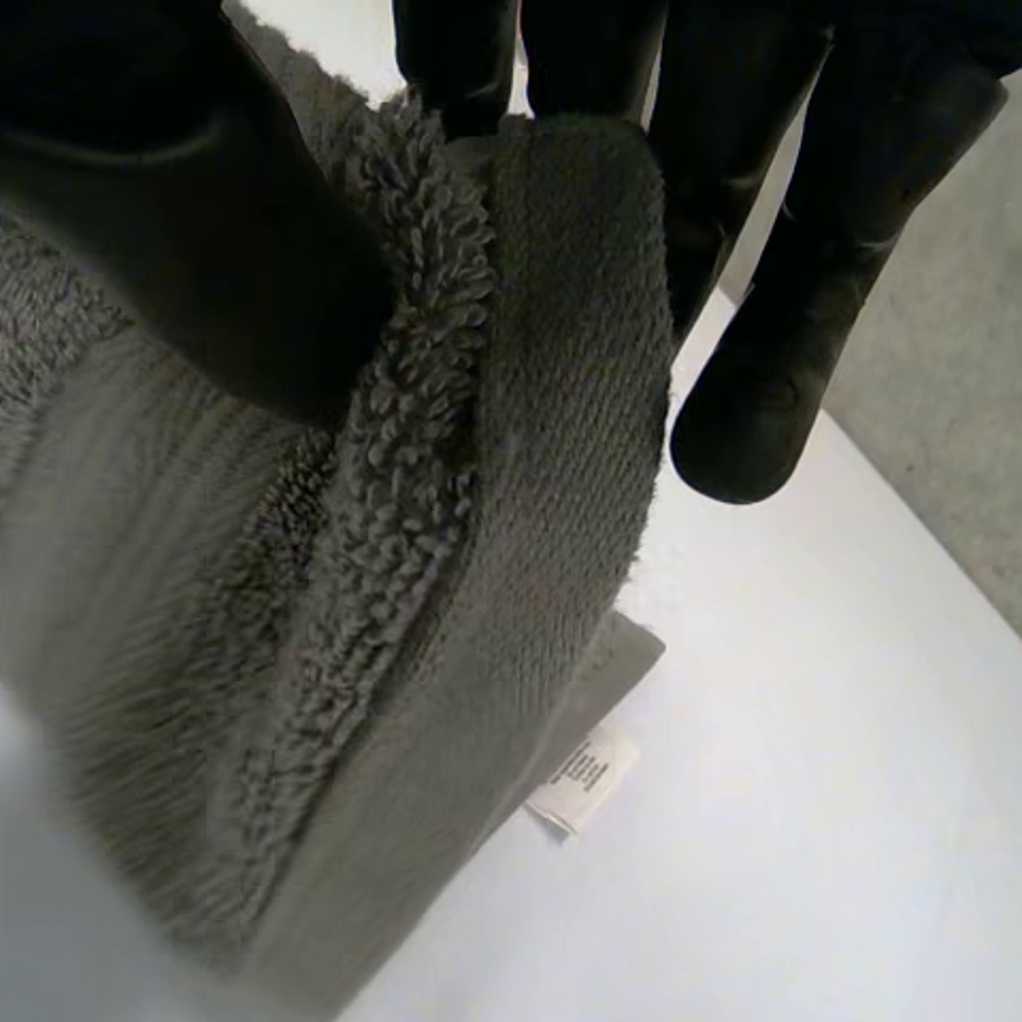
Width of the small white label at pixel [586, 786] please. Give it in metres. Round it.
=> I'd say 0.02 metres.
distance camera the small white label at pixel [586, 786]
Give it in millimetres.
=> Maybe 265 millimetres.
